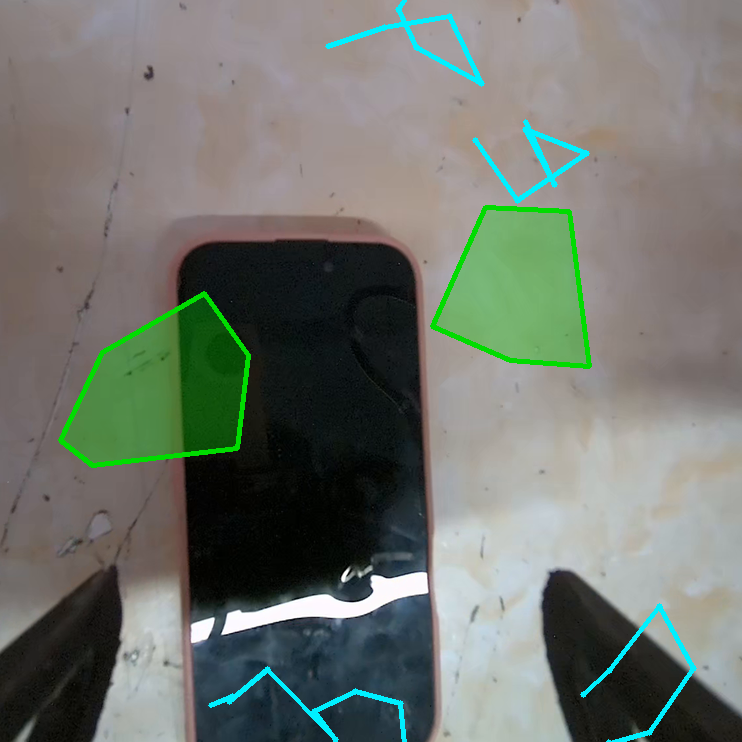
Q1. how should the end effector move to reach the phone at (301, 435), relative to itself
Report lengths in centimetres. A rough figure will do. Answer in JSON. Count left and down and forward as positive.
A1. {"left_cm": 1, "down_cm": -1, "forward_cm": 4}

